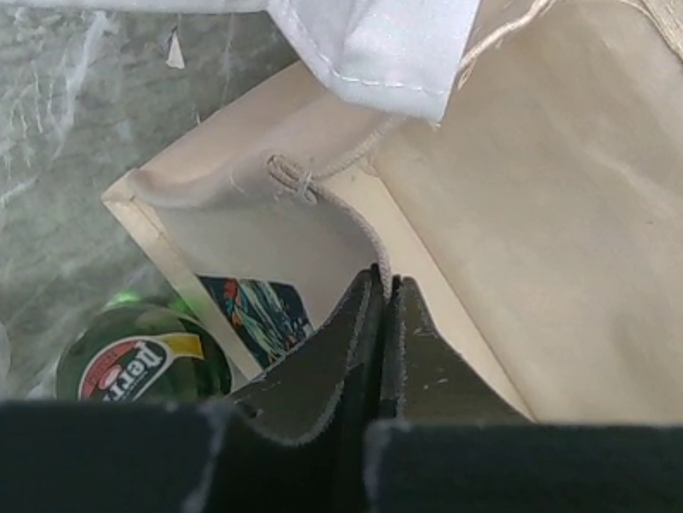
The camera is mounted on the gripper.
Guess how far point 356,293 is from the lens. Measure in centimeters. 13.0
What's the range from the camera to point 625,298, in centimeters? 31.6
Tell me how far into the scene point 104,92 sits, measured from the camera. Measure in centimeters. 35.6
Tell me the distance from the viewpoint to point 506,307. Measure in centimeters. 38.5
Tell me how far into the scene point 252,291 sits, measured from the camera. Measure in centimeters. 25.0
Point 396,169 — depth, in centimeters? 37.3
